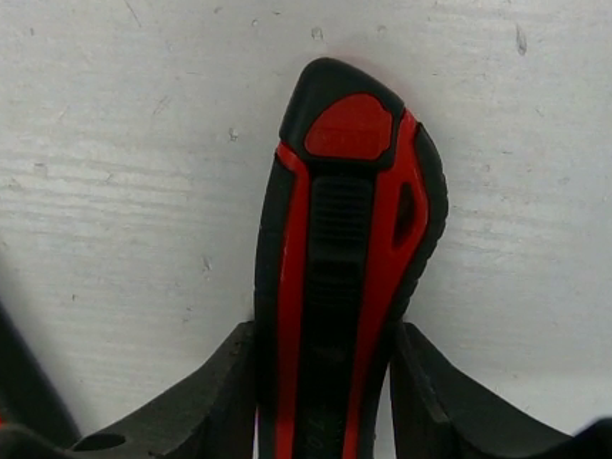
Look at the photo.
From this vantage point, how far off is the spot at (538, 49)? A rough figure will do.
The spot at (538, 49) sits about 12 centimeters away.
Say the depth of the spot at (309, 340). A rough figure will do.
Depth: 13 centimeters.
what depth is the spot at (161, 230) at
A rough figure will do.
Estimated at 14 centimeters.
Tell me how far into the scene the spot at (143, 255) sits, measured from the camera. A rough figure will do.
That's 14 centimeters.
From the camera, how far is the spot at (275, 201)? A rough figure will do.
12 centimeters or so.
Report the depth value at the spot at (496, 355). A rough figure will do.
It's roughly 15 centimeters from the lens.
